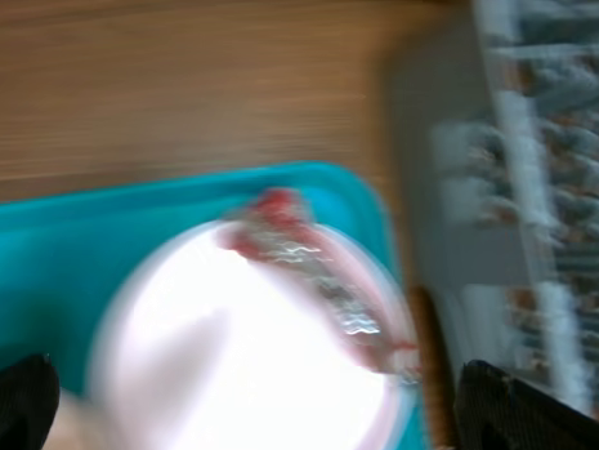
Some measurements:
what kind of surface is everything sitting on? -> a brown wooden surface
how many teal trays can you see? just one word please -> one
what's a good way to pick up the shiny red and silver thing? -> pinch it gently across its narrow middle
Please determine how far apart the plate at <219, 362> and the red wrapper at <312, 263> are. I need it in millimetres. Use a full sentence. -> Between the plate at <219, 362> and the red wrapper at <312, 263>, the distance is 84 millimetres.
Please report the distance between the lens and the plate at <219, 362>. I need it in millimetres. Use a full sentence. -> In camera coordinates, the plate at <219, 362> has a depth of 256 millimetres.
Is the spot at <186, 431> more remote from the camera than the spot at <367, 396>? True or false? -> False
